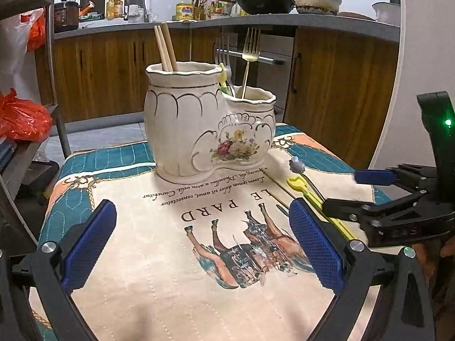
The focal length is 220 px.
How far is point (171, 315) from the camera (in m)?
0.115
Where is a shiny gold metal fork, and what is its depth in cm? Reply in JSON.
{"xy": [251, 52], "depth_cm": 32.0}
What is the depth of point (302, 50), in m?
0.634
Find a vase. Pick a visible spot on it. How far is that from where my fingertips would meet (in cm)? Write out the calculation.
Where the fingertips would meet: at (200, 198), depth ≈ 13.1 cm
Vase: at (200, 130), depth ≈ 21.8 cm
Ahead = object depth − fingertip depth = 21.8 − 13.1 = 8.7 cm
Right of the fingertips ≈ 0.0 cm
Down from the fingertips ≈ -4.7 cm
Distance = √(ahead² + right² + down²) = √(8.7² + 0.0² + (-4.7)²) = 9.9 cm
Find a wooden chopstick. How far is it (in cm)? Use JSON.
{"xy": [165, 26], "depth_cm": 24.1}
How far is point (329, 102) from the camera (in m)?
0.583
